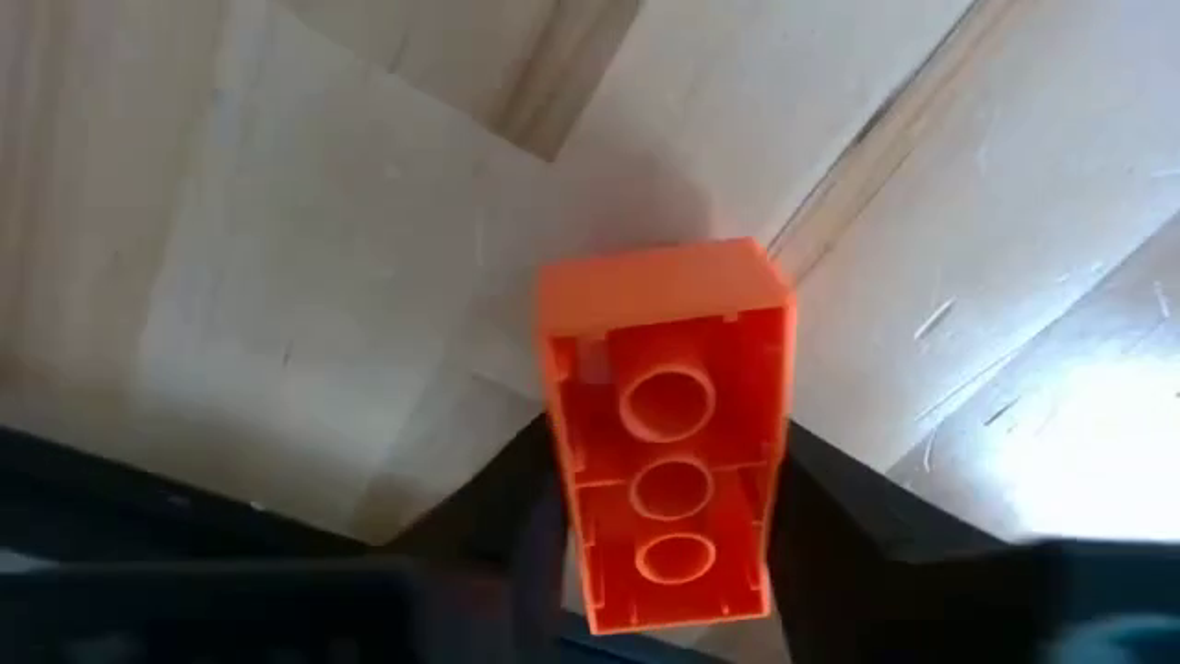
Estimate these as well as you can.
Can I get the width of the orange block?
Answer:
Approximately 0.031 meters
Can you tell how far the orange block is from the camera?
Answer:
Approximately 0.076 meters
